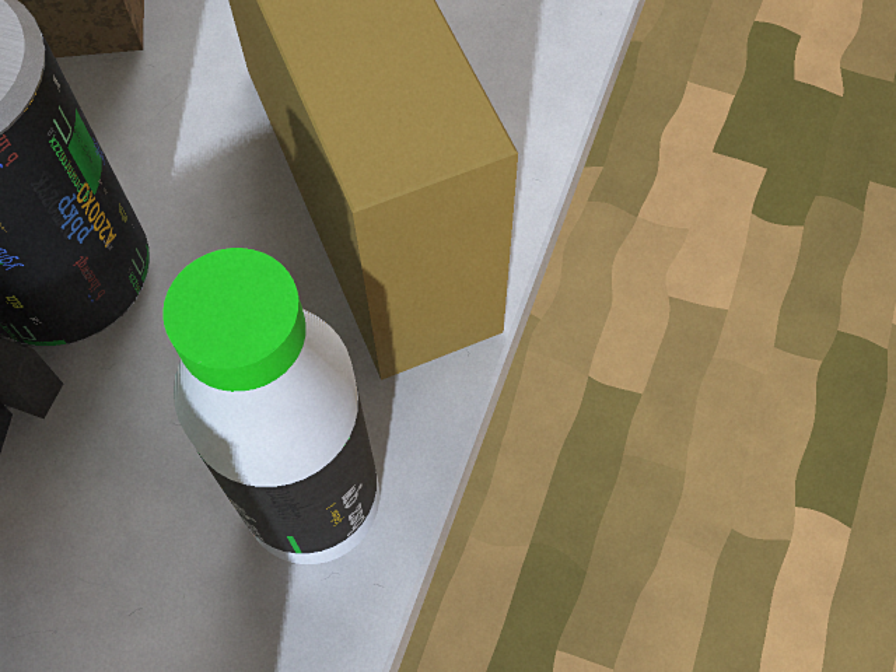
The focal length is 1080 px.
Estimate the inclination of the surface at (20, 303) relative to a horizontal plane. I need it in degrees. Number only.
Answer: 90
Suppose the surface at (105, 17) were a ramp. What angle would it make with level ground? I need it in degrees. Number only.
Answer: 90
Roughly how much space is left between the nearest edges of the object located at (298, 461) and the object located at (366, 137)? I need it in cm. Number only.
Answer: 2.5
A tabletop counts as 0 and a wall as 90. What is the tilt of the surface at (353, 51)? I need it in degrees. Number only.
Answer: 0
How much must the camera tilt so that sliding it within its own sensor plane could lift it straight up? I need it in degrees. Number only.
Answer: 65
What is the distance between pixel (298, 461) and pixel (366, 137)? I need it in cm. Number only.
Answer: 9.0
